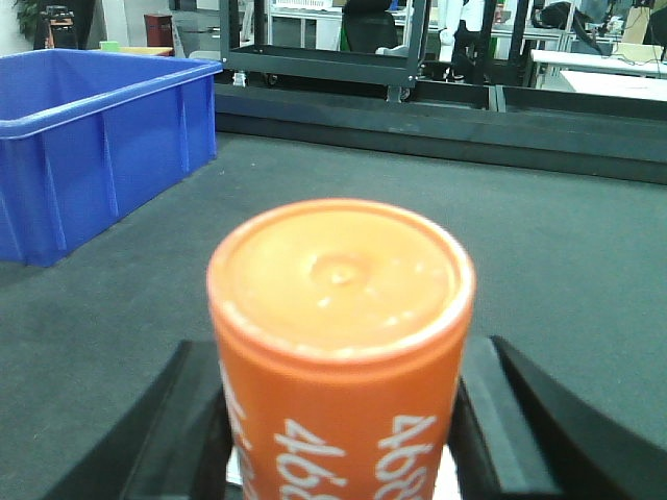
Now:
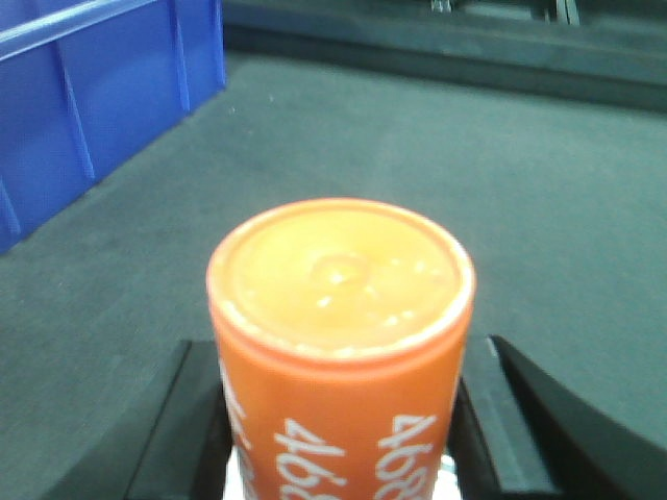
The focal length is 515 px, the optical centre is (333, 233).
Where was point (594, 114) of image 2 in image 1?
[507, 173]
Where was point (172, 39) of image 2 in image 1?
[178, 117]
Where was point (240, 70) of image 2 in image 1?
[227, 145]
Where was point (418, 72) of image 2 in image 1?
[371, 146]
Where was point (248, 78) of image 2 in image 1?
[234, 151]
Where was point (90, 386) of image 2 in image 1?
[127, 340]
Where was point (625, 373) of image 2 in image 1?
[510, 327]
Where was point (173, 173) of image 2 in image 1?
[178, 214]
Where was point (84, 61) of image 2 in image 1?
[118, 128]
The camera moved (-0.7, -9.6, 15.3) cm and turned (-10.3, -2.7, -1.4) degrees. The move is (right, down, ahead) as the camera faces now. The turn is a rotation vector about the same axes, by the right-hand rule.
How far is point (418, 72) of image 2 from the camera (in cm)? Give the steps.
Match in image 1: (371, 146)
Lens distortion: small
Corrected for the turn = (371, 146) rotated by (10.3, 2.7, 1.4) degrees = (401, 47)
Shift in y = 47 - 72 = -25 px
Pixels from centre = 47 - 233 = -186 px
Depth = (focal length * move down - pixels from centre * move ahead) / shift = (515 * (-9.6) - (-186) * 15.3) / (-25) = (-4944 - (-2845.8)) / (-25) = -2098.2 / (-25) = 83.9 cm
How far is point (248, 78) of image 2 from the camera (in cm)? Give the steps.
Match in image 1: (234, 151)
Lens distortion: small
Corrected for the turn = (234, 151) rotated by (10.3, 2.7, 1.4) degrees = (258, 51)
Shift in y = 51 - 78 = -27 px
Pixels from centre = 51 - 233 = -182 px
Depth = (focal length * move down - pixels from centre * move ahead) / shift = (515 * (-9.6) - (-182) * 15.3) / (-27) = (-4944 - (-2784.6)) / (-27) = -2159.4 / (-27) = 80.0 cm
